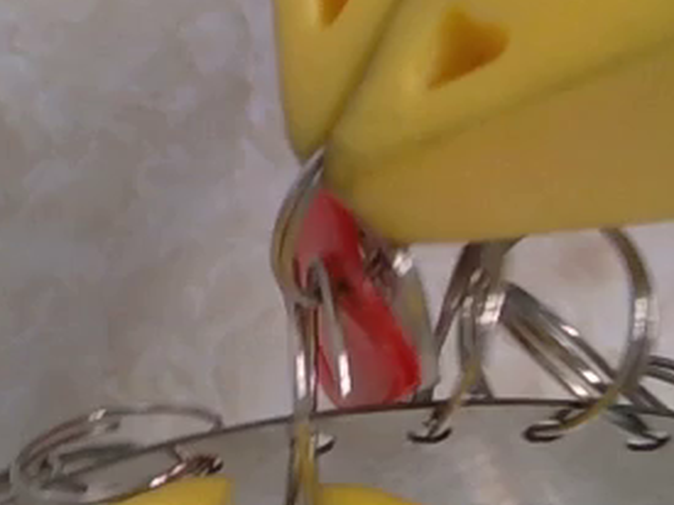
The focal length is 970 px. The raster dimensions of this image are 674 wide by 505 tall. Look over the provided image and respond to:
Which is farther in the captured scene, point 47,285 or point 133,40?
point 133,40

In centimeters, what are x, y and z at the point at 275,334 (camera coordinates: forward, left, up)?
(30.1, 1.9, -2.5)

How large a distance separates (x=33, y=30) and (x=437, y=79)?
1.175 feet

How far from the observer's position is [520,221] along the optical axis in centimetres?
7.3

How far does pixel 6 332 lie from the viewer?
0.29 meters

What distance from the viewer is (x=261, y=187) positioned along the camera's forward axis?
0.34 m

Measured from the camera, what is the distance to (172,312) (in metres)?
0.30

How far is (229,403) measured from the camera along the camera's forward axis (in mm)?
285

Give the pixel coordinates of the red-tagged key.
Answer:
[359,310]

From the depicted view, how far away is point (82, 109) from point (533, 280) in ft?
0.58

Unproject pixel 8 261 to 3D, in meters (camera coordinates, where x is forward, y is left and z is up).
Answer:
(0.313, 0.109, -0.003)

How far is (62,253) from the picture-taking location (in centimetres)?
31.6

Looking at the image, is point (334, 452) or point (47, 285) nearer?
point (334, 452)

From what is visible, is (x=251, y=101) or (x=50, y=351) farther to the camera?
(x=251, y=101)

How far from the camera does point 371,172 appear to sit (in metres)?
0.07

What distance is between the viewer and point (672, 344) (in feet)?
1.01
